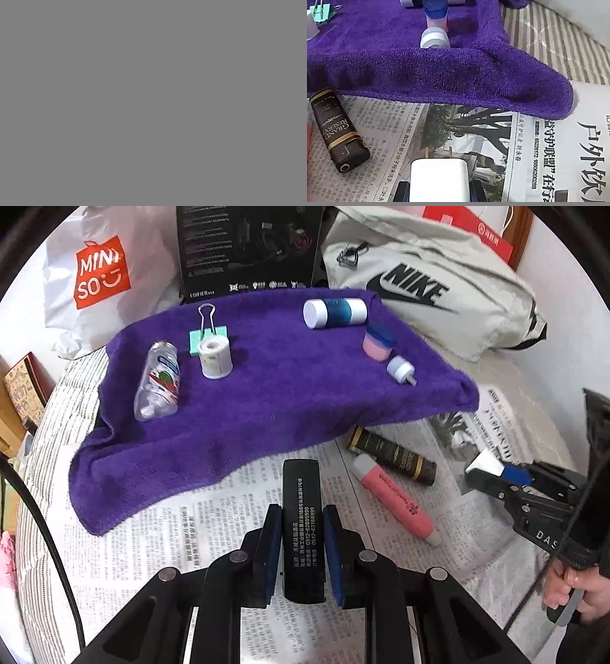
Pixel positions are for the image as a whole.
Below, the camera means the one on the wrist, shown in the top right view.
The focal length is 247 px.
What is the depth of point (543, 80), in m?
0.14
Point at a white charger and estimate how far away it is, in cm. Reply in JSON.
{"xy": [440, 195], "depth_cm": 10.1}
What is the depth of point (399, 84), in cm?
16.1
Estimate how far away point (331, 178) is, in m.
0.14
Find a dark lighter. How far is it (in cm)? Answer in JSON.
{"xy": [338, 130], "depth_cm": 14.8}
